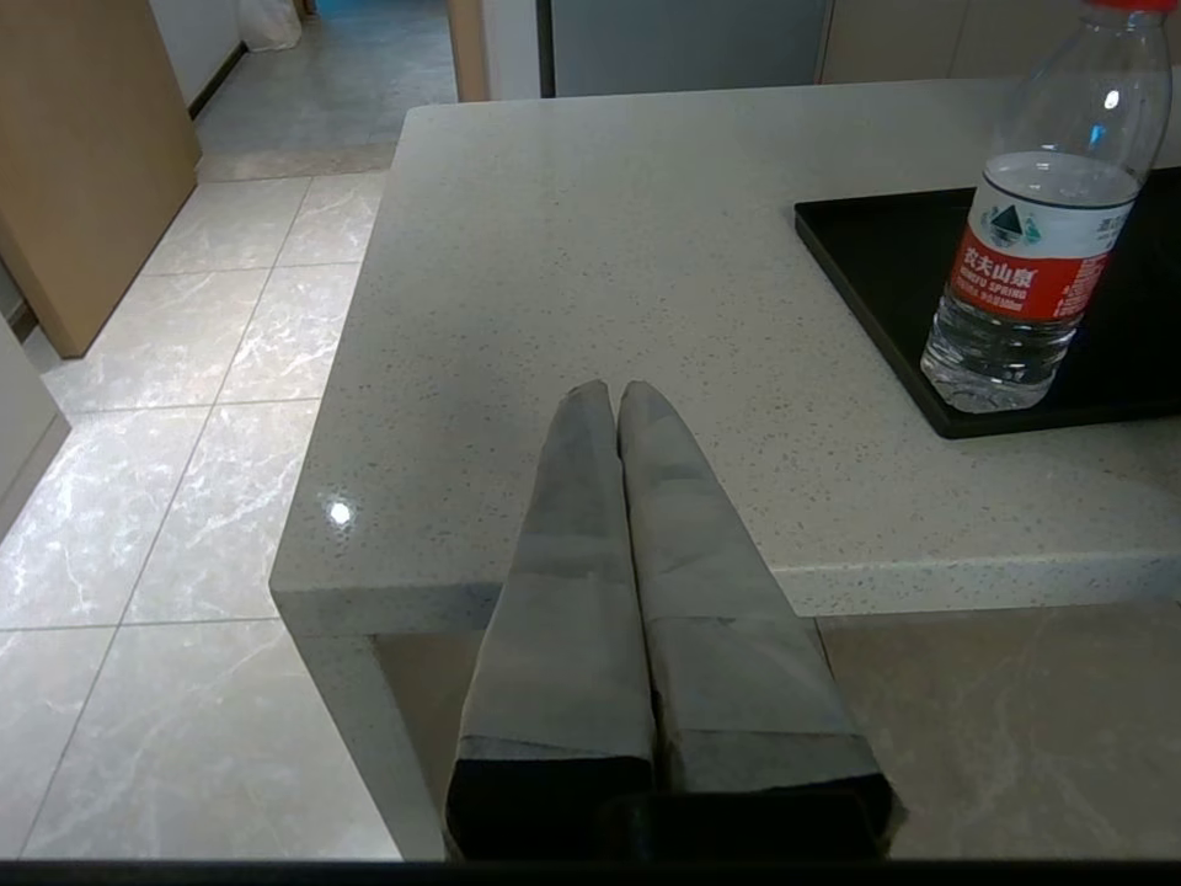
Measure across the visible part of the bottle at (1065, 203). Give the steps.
Actual size ≈ 6.5 cm
Endpoints: (986, 167), (1119, 228)
Size in the image = sqrt((1119 - 986)^2 + (228 - 167)^2) = 146 px
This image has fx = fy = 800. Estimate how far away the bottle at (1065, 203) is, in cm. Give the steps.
Depth = focal length * actual size / size in the image = 800 * 6.5 / 146 = 35.6 cm
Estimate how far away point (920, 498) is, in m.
0.41
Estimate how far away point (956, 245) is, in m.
0.58
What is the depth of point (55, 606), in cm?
146.6
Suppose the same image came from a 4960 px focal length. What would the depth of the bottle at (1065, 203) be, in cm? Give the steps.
Depth = focal length * actual size / size in the image = 4960 * 6.5 / 146 = 220.8 cm
